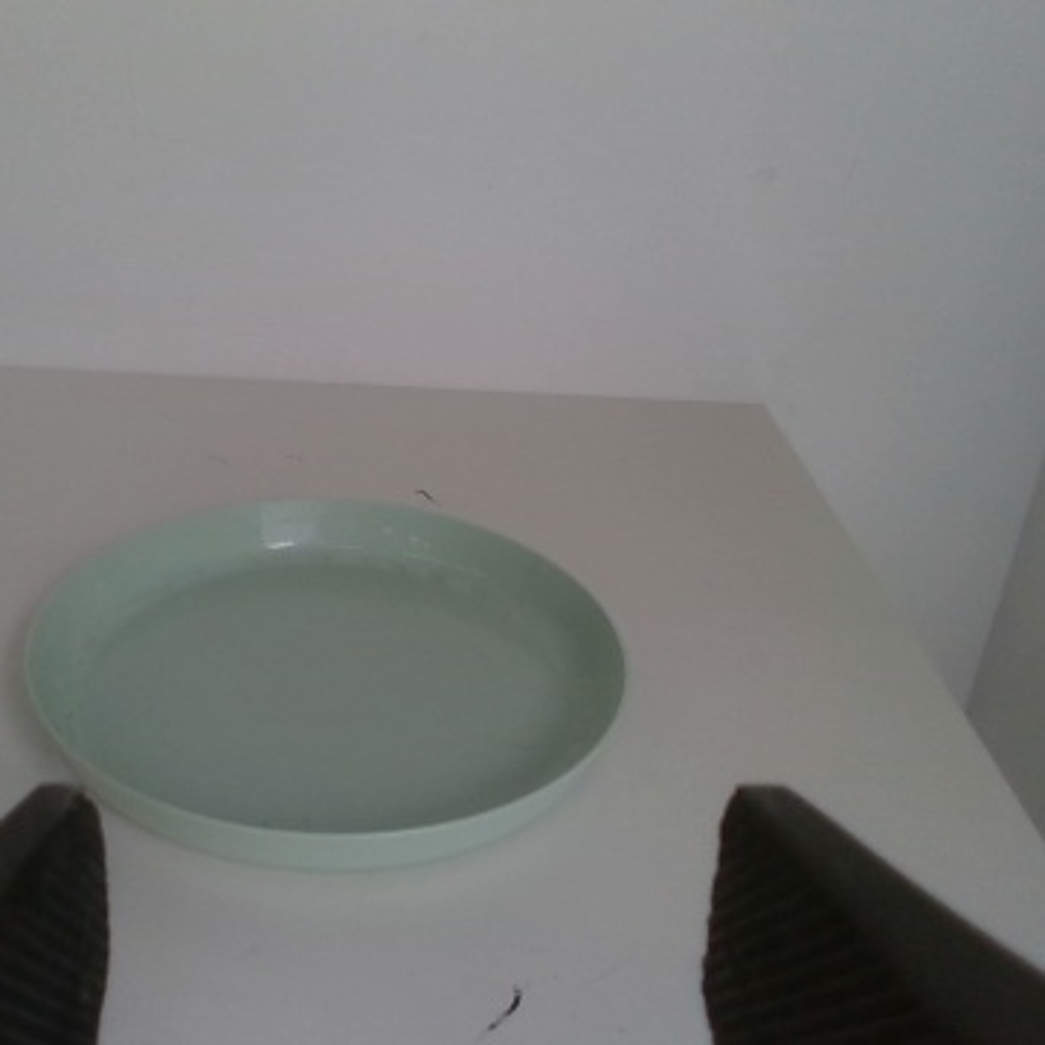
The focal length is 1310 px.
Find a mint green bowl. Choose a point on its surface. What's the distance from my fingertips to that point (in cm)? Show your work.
Where the fingertips would meet: pixel (422, 869), depth ≈ 11.9 cm
Mint green bowl: pixel (326, 671), depth ≈ 42.8 cm
Ahead = object depth - fingertip depth = 42.8 - 11.9 = 30.9 cm
Right of the fingertips ≈ -1.4 cm
Down from the fingertips ≈ 1.8 cm
Straight-line distance = sqrt(ahead^2 + right^2 + down^2) = sqrt(30.9^2 + (-1.4)^2 + 1.8^2) = 31.0 cm
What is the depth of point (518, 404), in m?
0.641
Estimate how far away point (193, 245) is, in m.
0.621
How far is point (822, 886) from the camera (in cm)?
9.5
